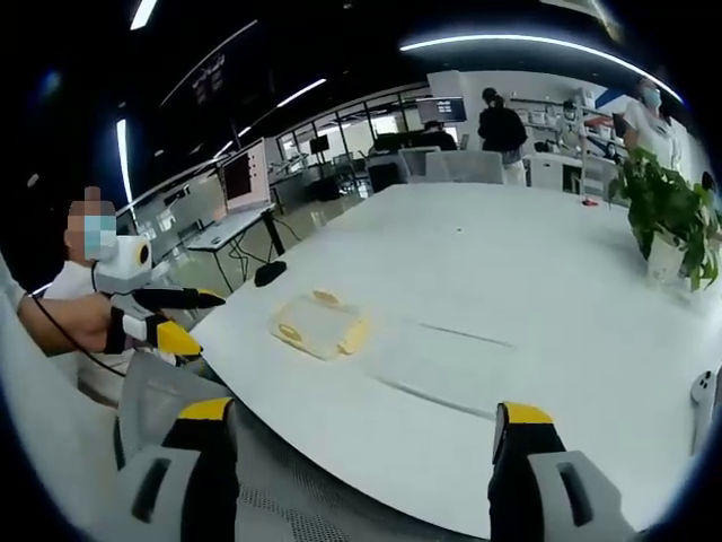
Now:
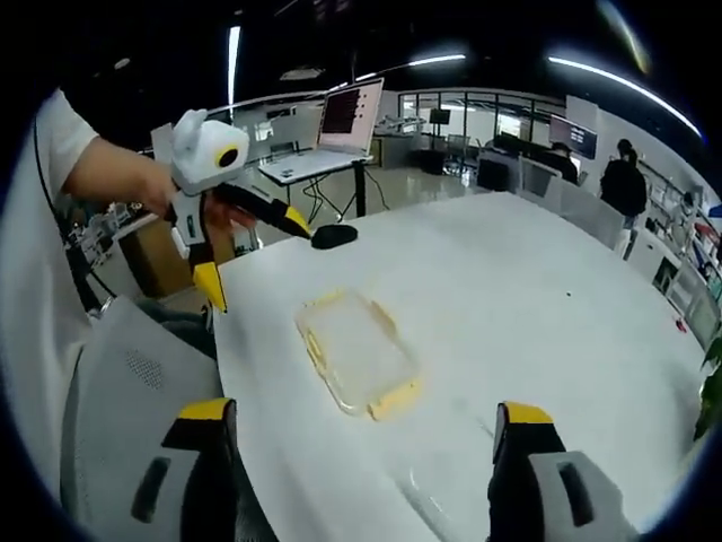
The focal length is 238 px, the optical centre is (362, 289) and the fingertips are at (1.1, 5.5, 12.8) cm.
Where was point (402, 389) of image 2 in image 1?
[354, 326]
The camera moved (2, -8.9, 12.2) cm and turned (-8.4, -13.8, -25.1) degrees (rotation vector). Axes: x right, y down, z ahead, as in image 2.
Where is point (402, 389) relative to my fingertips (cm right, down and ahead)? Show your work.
In image 1: (354, 326)
Lens distortion: too large to triangulate
Depth ≈ 24.6 cm
Right of the camera ≈ 4.4 cm
Down from the camera ≈ 11.1 cm
From the fingertips = (right, down, depth) - fingertips = (4.4, 11.1, 24.6) - (1.1, 5.5, 12.8) = (3.3, 5.6, 11.8) cm
If I closed now, would that point be between the fingertips? no
